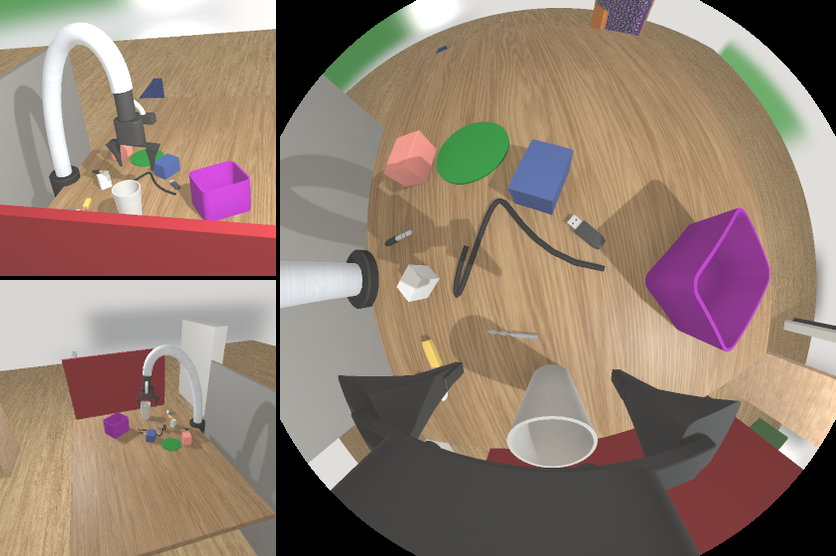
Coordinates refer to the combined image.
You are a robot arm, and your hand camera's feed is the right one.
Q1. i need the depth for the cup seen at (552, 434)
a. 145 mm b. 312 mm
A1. a. 145 mm

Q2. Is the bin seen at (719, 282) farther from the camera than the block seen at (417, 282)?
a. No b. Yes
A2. b. Yes

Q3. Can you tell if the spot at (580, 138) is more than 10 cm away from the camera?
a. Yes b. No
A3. a. Yes

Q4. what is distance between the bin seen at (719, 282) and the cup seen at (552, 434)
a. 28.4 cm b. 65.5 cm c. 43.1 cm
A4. a. 28.4 cm

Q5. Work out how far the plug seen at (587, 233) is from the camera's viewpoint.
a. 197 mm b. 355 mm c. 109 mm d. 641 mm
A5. a. 197 mm

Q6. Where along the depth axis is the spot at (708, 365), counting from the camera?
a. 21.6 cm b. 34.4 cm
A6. a. 21.6 cm

